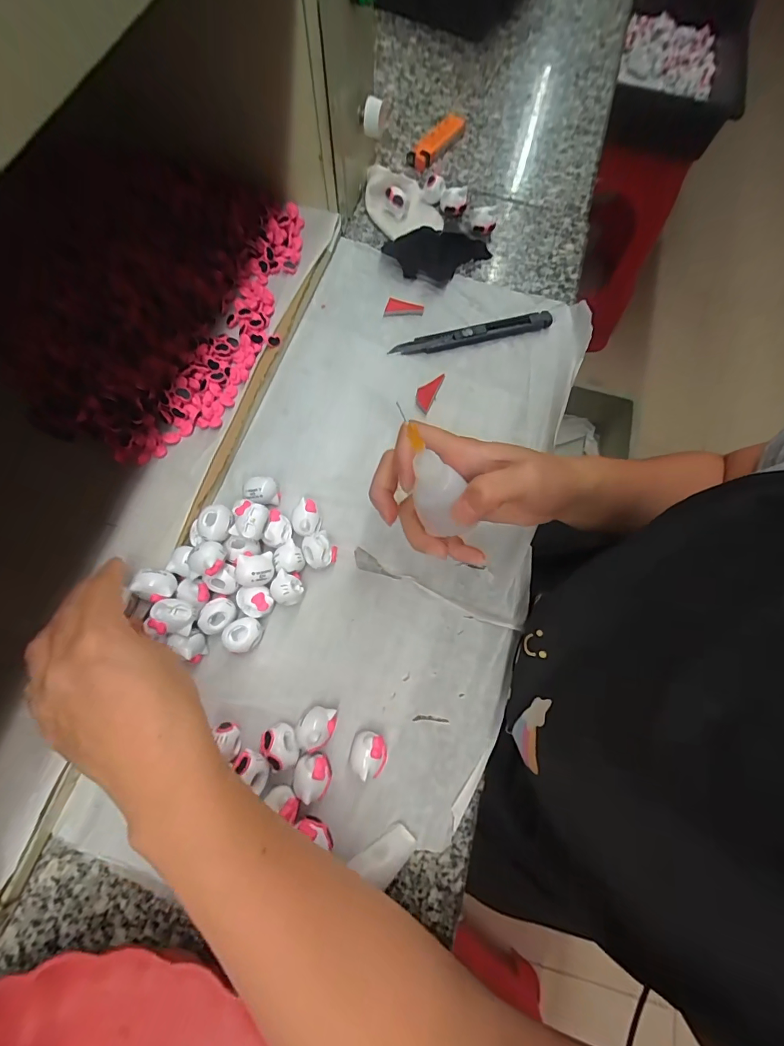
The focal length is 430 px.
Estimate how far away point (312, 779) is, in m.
0.247
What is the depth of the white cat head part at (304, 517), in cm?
30.8
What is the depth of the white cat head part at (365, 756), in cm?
26.3
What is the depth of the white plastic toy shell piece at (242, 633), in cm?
28.1
